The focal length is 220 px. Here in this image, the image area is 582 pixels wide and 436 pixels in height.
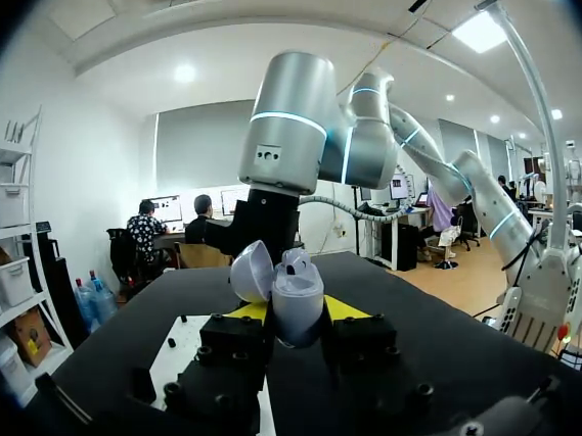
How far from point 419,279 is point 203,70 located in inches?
130.29

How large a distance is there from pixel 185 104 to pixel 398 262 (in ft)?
11.89

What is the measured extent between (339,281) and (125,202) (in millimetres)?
2919

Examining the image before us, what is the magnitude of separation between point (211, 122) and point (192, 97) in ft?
1.57

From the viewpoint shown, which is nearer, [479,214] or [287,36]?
[479,214]

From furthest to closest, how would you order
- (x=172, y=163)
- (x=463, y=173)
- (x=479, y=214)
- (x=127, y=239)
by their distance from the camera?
(x=172, y=163)
(x=127, y=239)
(x=463, y=173)
(x=479, y=214)

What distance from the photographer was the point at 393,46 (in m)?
1.51

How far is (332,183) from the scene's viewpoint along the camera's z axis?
302.4 centimetres

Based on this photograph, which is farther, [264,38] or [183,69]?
[183,69]

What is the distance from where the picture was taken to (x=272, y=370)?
0.22 meters

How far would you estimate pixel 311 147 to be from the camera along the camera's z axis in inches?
8.81

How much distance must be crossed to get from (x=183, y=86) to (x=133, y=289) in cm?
237.8

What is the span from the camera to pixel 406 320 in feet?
0.94

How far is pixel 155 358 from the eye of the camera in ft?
0.70

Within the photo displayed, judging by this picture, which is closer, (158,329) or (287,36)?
(158,329)

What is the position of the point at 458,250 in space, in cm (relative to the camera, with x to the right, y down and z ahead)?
(252.4, 50.2, 250.4)

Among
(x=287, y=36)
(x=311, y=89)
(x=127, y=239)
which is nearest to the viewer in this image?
(x=311, y=89)

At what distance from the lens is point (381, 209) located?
2353mm

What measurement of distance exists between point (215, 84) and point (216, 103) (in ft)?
1.85

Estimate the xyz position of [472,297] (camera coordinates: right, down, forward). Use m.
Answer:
(1.525, 0.684, 1.247)

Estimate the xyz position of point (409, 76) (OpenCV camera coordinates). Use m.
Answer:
(1.533, -1.860, 2.041)

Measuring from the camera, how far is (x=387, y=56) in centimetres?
171.0

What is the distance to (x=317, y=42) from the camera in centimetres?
159.3
